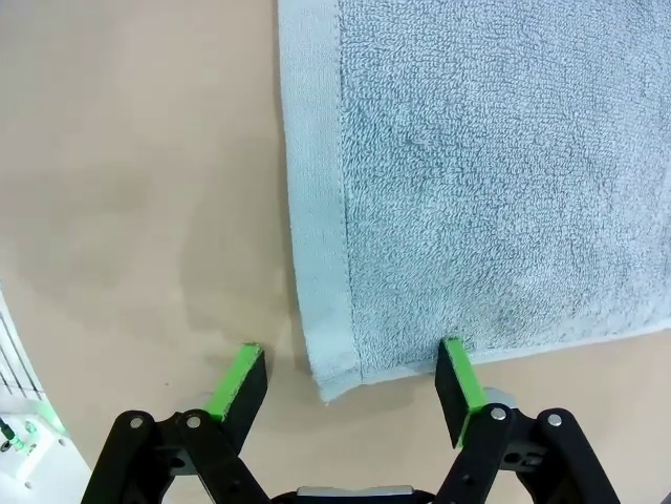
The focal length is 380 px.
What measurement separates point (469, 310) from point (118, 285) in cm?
13.5

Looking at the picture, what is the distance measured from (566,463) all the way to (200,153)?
0.140 metres

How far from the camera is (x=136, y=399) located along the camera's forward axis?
15.1 cm

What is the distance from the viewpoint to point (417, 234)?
126mm

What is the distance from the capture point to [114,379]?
0.147m

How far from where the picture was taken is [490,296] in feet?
0.450

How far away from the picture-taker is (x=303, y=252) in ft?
0.418

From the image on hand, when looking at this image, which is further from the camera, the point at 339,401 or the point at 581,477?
the point at 339,401

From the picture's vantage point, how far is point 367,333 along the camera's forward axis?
0.140 m

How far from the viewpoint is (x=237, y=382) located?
115mm

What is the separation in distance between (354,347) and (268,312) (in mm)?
35

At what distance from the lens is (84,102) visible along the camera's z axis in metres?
0.102

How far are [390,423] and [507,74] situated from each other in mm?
149

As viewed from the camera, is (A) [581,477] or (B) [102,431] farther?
(B) [102,431]

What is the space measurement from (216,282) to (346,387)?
0.067 metres

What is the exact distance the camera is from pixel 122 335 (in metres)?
0.138

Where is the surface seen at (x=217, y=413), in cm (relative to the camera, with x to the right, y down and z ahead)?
(-3.5, 4.4, 10.0)

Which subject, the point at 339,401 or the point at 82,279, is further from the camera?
the point at 339,401

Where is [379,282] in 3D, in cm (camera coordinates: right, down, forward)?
(1.5, 0.7, 13.3)

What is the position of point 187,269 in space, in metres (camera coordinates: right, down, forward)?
(-0.053, 0.003, 0.128)

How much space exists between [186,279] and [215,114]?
58 millimetres

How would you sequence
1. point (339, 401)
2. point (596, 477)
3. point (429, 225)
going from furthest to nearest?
point (339, 401) > point (429, 225) > point (596, 477)

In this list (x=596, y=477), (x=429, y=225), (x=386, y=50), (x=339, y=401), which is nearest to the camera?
(x=596, y=477)
